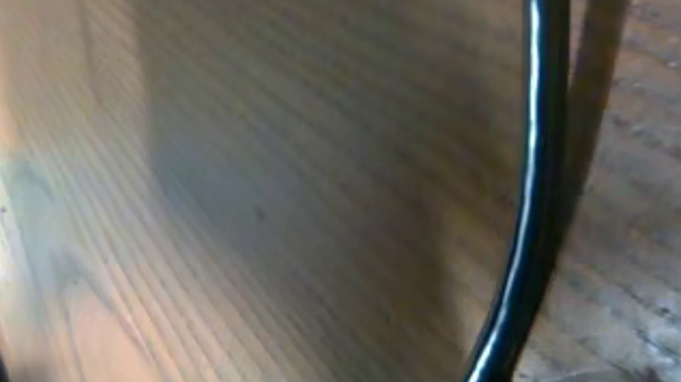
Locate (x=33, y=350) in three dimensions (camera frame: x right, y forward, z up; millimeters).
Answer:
(-159, 338, -83)

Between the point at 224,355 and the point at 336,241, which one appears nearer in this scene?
the point at 336,241

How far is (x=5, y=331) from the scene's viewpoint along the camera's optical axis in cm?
39.9

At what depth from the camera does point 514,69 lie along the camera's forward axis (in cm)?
8.9

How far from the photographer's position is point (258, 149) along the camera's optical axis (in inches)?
5.39

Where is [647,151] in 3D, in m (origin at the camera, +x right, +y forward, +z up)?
(0.030, 0.077, 0.004)

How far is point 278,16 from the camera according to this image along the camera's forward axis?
128 mm

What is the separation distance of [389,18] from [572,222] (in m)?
0.04

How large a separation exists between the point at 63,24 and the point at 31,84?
0.195 ft

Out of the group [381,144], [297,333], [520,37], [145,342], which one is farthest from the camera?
[145,342]

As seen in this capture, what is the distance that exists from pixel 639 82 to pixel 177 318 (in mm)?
131

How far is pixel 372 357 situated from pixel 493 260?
0.102 feet

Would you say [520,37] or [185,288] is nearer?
[520,37]

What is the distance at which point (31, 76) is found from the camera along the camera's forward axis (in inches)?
11.02

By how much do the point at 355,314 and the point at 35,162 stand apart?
220 millimetres

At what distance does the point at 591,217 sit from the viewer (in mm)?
83

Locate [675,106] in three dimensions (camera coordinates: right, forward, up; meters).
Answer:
(0.032, 0.075, 0.008)

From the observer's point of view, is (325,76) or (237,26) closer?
(325,76)

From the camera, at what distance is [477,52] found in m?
0.09

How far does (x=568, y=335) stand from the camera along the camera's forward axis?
86 millimetres

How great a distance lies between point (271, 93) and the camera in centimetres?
13.2

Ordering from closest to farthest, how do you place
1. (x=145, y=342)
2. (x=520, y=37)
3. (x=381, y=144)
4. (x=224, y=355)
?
(x=520, y=37), (x=381, y=144), (x=224, y=355), (x=145, y=342)

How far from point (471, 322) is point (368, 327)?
22 millimetres
